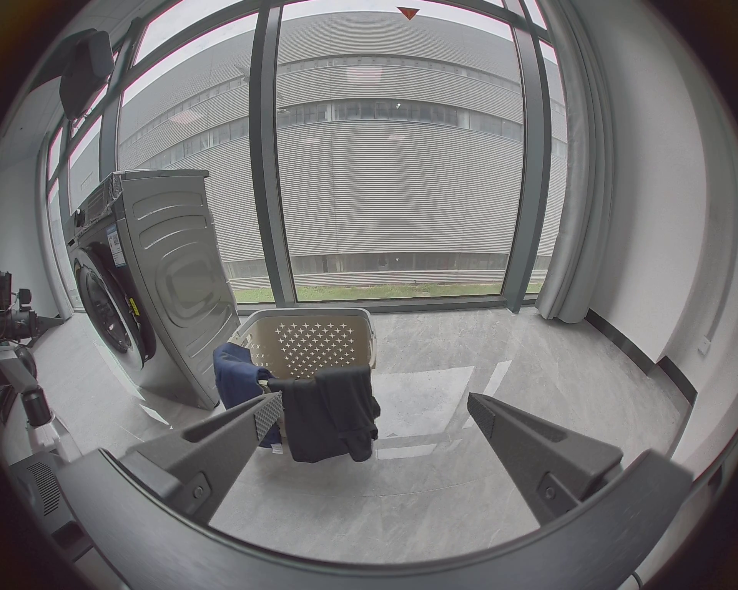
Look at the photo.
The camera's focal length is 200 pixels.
> So how far away from us is the surface at (x=359, y=319) in this picture, in centimeters?
58.3
> So how far away from us is the surface at (x=411, y=451) in this picture, in centimeters?
50.1
> So how far away from us is the basket at (x=308, y=342) in this picture, in centimeters?
63.4
> So how far away from us is the surface at (x=530, y=286) in this picture, in centimeters?
120.2
> So how far away from us is the surface at (x=477, y=315) in this picture, in centimeters?
115.1
> So how far away from us is the surface at (x=456, y=234) in this picture, in centimeters?
109.5
> Is the surface at (x=428, y=203) more distant from the camera than 150 cm? Return a boolean.
False
